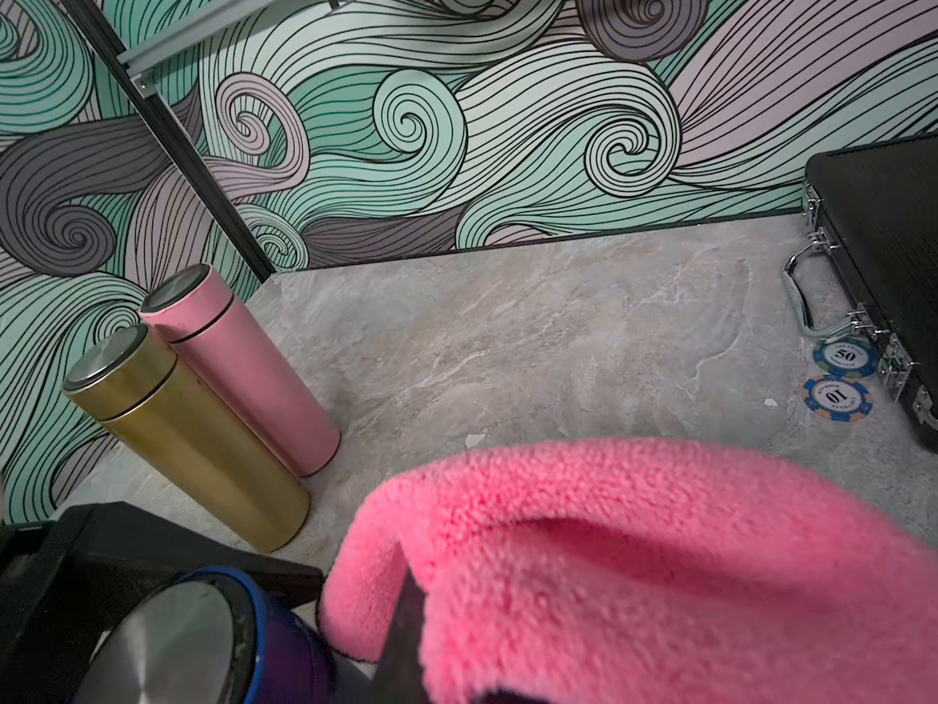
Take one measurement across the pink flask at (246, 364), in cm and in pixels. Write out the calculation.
Physical size ≈ 22.5 cm
Endpoints: (164, 280), (333, 453)
Size in the image = √((333 − 164)² + (453 − 280)²) = 242 px
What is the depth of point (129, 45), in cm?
68.5
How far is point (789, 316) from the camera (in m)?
0.398
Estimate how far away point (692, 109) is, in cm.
50.4
